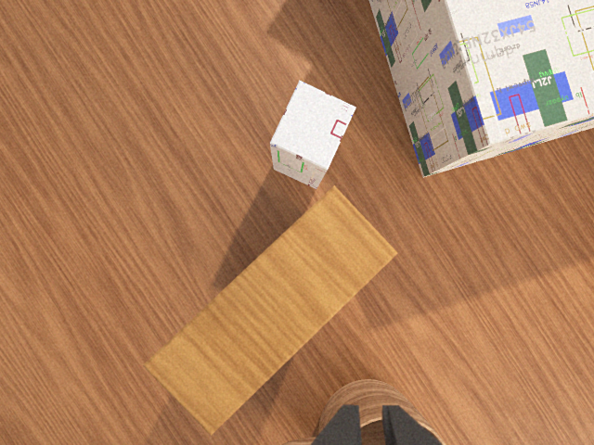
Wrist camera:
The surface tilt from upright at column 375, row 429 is 90 degrees.
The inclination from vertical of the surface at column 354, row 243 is 90 degrees.
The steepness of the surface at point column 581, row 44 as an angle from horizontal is 0 degrees.
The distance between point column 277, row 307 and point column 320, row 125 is 0.123 m.
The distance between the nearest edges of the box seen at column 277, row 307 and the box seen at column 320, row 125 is 0.020 m.
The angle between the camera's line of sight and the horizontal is 87 degrees.
